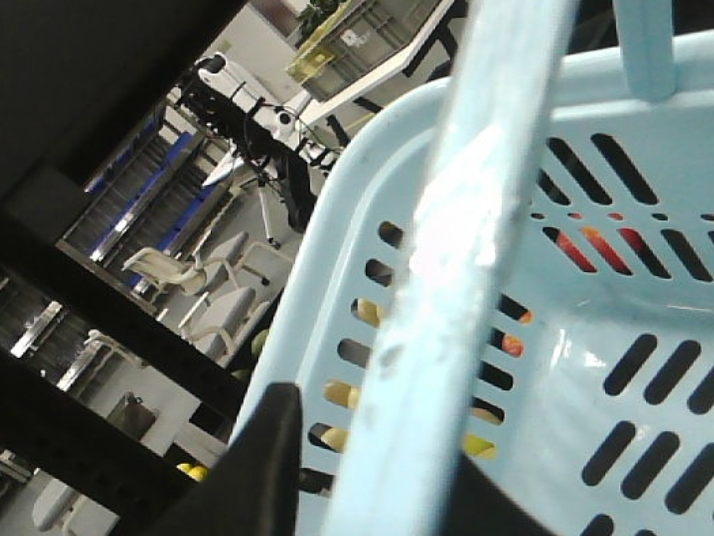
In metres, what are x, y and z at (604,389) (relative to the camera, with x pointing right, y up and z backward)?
(0.112, -0.055, -0.311)

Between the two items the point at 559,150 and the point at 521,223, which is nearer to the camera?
the point at 521,223

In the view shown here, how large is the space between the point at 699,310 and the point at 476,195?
10.03 inches

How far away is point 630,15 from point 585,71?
35mm

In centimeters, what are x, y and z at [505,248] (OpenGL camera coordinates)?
(1.8, 0.2, -8.4)

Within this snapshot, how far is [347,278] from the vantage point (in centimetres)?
25.8

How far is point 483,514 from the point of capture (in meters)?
0.08

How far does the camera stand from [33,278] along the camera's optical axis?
63.0cm

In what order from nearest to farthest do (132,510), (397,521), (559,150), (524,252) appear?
(397,521), (559,150), (524,252), (132,510)

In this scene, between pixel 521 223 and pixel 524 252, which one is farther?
pixel 524 252

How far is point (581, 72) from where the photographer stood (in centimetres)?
20.6

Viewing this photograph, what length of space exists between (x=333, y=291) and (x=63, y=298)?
0.48m

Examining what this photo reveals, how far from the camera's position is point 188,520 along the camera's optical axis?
7.5 centimetres

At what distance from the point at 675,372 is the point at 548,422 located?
0.196ft

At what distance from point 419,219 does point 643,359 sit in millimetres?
254

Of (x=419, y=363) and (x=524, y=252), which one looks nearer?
(x=419, y=363)

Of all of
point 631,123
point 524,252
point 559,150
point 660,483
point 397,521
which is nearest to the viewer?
point 397,521

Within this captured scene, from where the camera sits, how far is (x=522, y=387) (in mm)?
330

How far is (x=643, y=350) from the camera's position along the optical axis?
12.08 inches

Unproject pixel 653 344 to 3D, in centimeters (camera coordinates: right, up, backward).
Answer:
(13.1, -3.4, -30.5)

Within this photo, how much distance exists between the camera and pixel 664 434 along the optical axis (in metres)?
0.29

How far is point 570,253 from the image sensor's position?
31.2cm

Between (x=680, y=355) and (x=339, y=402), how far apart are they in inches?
5.91
